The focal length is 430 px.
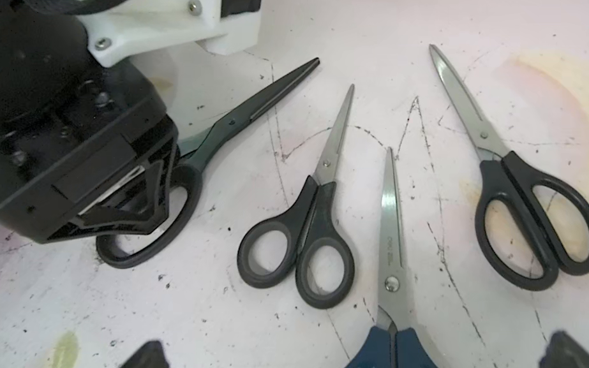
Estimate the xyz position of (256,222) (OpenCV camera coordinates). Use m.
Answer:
(-0.020, 0.019, 0.255)

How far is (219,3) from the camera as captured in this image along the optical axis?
0.198 m

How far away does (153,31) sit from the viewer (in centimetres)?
18.6

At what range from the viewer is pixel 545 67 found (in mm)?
282

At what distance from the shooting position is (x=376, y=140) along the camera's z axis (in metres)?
0.275

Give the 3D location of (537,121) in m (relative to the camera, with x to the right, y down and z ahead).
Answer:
(0.162, -0.038, 0.265)

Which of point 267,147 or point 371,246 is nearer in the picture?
point 371,246

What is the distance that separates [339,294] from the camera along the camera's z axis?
23.2 cm

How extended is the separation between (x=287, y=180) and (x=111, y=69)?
4.80 inches

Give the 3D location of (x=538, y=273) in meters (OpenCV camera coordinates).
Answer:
(0.134, 0.045, 0.228)

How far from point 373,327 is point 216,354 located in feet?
0.261

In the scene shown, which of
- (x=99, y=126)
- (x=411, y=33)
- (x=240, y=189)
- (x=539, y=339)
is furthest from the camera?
(x=411, y=33)

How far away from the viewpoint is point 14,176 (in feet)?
0.545

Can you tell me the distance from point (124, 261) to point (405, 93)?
0.197 m

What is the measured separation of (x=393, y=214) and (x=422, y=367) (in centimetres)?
7.4

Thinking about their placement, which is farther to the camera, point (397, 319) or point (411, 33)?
point (411, 33)

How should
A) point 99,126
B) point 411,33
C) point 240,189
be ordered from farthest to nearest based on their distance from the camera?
point 411,33 > point 240,189 > point 99,126

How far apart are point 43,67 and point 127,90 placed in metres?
0.029

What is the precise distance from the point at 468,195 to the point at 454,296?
0.056 m

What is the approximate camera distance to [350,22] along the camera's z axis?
32.3 centimetres

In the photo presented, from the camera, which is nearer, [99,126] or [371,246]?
[99,126]

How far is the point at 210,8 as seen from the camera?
0.644 ft

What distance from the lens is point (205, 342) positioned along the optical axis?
23.9 centimetres
